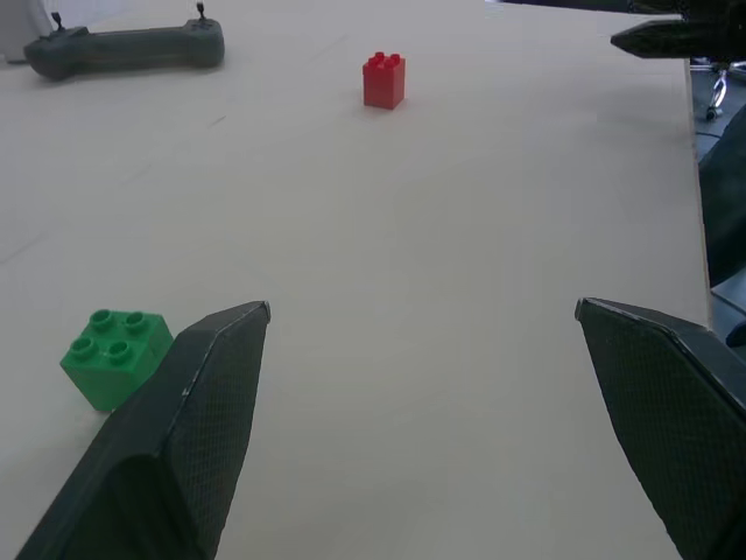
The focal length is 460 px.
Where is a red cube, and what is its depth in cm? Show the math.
Location: (381, 70)
Edge pixels: (382, 106), (384, 55)
Size in the image = √((384 − 382)² + (106 − 55)²) = 51 px
True size ≈ 4.1 cm
Depth = focal length × true size ÷ size in the image = 460 × 4.1 ÷ 51 = 37.0 cm
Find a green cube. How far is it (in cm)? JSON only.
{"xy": [120, 349], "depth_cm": 18.3}
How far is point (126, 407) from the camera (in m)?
0.061
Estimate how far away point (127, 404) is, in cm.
6.2
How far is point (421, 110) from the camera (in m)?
0.401
